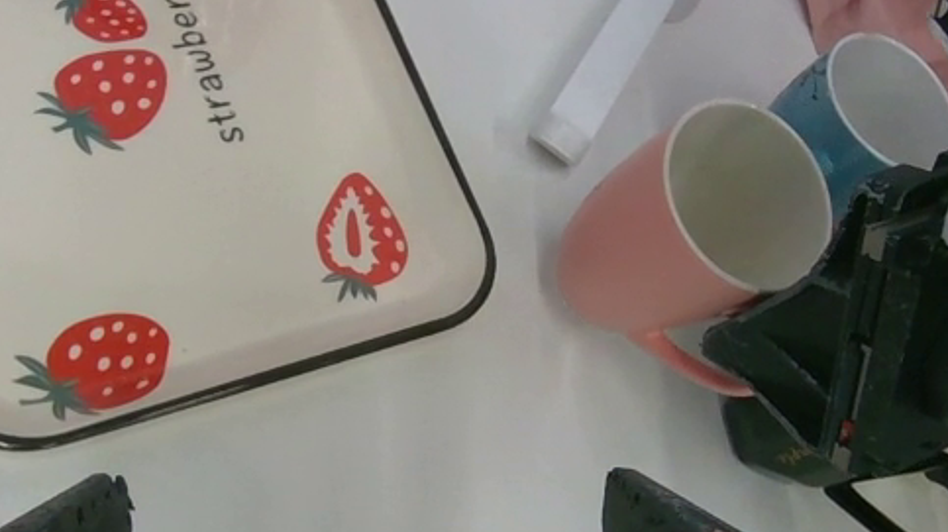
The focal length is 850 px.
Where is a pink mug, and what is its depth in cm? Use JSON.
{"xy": [664, 216], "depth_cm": 32.3}
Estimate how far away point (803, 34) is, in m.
0.572
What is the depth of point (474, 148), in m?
0.453
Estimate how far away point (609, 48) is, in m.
0.483
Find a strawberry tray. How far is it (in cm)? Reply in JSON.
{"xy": [173, 222], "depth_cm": 38.5}
